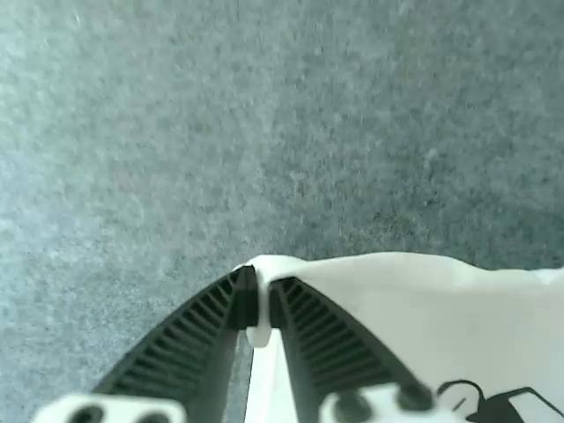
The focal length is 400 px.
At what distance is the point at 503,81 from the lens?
0.292 metres

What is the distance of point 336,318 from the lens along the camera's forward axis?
10.2cm

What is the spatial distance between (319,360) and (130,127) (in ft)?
0.876

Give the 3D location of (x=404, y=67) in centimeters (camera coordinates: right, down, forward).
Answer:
(9.2, -10.8, 29.8)

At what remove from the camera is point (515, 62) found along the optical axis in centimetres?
29.4

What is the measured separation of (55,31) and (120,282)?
0.212 m

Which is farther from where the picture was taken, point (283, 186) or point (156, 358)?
point (283, 186)

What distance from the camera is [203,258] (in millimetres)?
284

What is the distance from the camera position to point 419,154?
0.287 meters

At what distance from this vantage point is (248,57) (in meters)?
0.307

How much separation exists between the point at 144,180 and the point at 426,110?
215 millimetres

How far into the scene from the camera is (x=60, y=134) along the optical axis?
12.11 inches

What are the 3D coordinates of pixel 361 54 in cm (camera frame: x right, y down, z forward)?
(6.1, -12.0, 30.2)

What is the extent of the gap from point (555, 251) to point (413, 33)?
0.186 meters

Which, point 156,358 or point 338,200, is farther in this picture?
point 338,200

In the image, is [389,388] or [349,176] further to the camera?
[349,176]

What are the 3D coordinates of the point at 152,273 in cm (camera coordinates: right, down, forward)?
(-9.1, 4.3, 28.4)

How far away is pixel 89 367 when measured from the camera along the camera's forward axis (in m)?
0.276

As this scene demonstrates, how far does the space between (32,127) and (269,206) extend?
0.197 metres

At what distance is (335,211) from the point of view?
28.4 centimetres
